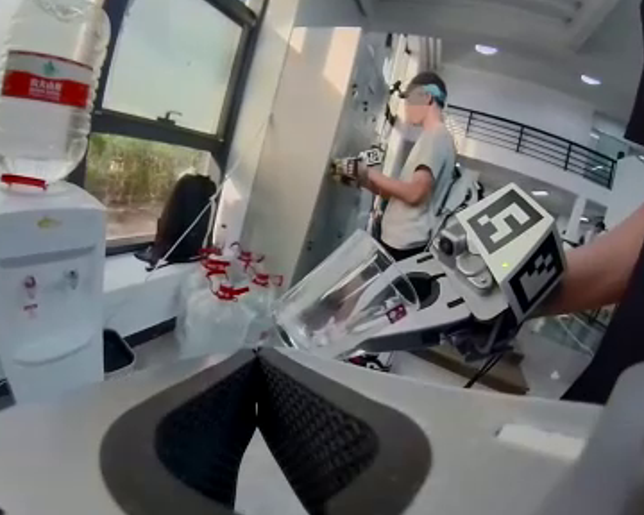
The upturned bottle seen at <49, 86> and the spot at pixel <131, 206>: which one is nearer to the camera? upturned bottle seen at <49, 86>
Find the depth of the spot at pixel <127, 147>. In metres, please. 1.055
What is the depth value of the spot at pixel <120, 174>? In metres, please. 1.091
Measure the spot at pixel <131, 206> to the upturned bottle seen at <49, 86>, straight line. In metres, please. 1.078
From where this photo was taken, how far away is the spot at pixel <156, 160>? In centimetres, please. 125.3
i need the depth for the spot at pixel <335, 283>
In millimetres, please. 241
